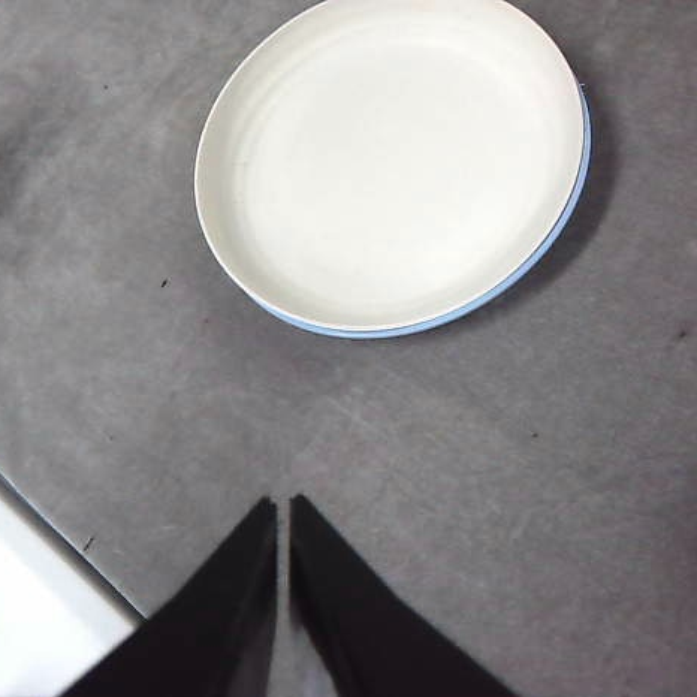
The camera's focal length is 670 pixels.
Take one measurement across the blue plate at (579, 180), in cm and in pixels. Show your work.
True size: about 20.8 cm
Edges: (195, 169), (587, 169)
Apparent size = 587 - 195 = 392 px
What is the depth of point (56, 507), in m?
0.390
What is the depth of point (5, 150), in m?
0.514
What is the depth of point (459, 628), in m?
0.292
